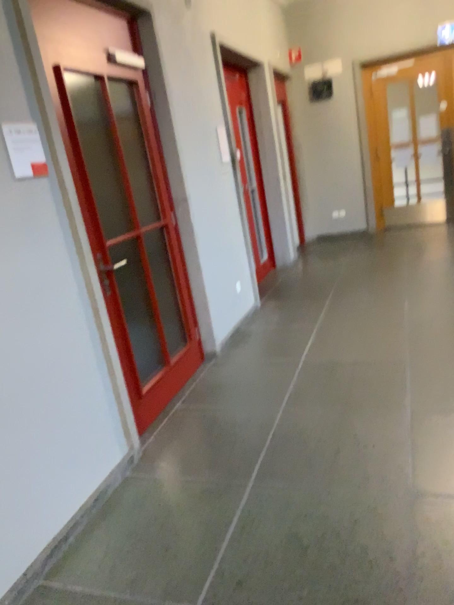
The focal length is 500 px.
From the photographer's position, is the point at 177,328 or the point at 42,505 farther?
the point at 177,328

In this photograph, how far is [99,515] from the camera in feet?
7.23

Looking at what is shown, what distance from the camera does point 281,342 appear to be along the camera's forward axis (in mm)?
3703

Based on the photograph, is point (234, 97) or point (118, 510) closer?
point (118, 510)

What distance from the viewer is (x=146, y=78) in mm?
3180

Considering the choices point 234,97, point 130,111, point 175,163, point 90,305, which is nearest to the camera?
point 90,305

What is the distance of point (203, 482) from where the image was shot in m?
2.30

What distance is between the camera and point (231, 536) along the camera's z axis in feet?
6.37

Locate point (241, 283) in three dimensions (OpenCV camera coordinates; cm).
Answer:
(14, -11, 445)

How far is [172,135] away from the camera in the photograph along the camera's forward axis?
337 centimetres

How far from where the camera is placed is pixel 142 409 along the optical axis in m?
2.80

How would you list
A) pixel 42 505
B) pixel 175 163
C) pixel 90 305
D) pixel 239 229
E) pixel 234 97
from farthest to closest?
pixel 234 97 > pixel 239 229 > pixel 175 163 > pixel 90 305 > pixel 42 505

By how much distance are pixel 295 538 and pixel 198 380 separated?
156cm

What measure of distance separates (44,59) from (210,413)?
6.50ft

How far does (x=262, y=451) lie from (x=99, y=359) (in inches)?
36.0

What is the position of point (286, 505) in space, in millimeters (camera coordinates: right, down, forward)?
(248, 864, 2057)

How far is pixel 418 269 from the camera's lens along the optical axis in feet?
15.8

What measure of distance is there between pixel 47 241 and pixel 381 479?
5.69ft

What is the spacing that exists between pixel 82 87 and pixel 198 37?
1.80m

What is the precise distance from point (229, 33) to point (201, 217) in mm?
2174

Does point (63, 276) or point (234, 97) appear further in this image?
point (234, 97)

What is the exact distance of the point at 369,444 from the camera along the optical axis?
92.3 inches

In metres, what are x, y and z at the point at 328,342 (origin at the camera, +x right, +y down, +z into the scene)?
(0.73, 0.33, 3.55)
